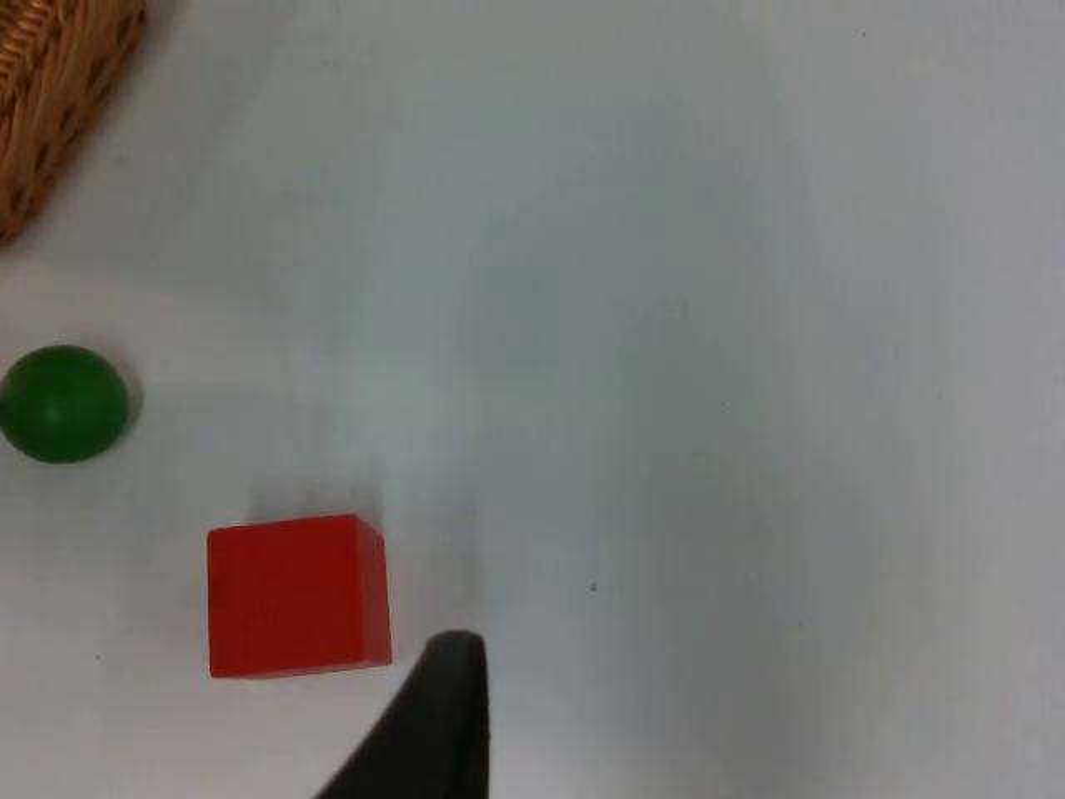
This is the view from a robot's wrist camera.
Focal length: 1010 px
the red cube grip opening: 61 mm.
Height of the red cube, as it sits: 51 mm.
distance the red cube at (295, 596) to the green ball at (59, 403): 117 mm.
